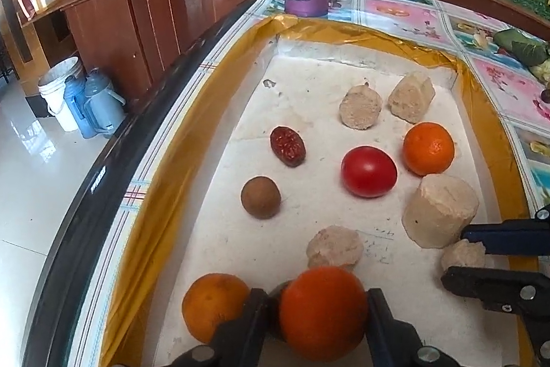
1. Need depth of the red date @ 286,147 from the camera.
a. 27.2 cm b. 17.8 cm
b. 17.8 cm
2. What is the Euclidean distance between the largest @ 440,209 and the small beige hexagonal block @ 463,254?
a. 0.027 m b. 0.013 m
a. 0.027 m
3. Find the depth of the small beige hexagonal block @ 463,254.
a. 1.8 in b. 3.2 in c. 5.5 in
c. 5.5 in
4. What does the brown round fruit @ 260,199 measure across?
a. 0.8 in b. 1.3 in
a. 0.8 in
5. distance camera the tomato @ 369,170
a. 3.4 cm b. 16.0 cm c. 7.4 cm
b. 16.0 cm
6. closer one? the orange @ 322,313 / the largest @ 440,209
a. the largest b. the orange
b. the orange
